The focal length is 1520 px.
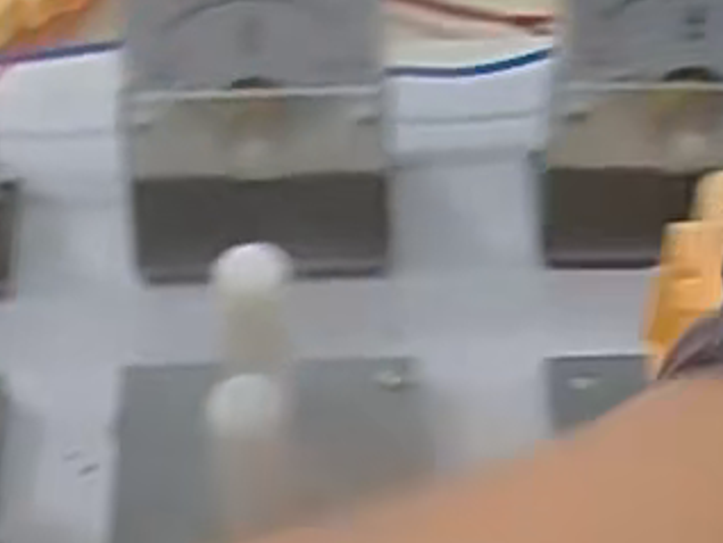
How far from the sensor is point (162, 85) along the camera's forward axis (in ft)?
1.17

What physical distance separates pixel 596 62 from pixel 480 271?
0.199ft

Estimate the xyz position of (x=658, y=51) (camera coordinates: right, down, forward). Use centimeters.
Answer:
(6.9, -5.1, 35.8)

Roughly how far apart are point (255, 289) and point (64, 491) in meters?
0.07

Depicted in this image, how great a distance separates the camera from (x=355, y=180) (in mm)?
380

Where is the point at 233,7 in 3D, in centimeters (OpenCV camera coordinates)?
(-3.0, -6.2, 35.6)

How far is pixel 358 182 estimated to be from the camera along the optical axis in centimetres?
38.0

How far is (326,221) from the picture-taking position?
0.38 metres

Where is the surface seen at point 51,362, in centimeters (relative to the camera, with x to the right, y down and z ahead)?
(-7.7, 2.2, 37.3)

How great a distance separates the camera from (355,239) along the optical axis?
1.258ft

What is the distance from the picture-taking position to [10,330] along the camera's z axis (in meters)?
0.38

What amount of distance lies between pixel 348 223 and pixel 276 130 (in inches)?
1.40

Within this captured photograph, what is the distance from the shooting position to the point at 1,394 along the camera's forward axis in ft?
1.17

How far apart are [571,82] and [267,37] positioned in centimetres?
7.2

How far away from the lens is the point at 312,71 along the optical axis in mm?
362

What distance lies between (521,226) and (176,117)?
0.10 meters

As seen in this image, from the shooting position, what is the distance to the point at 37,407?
362mm
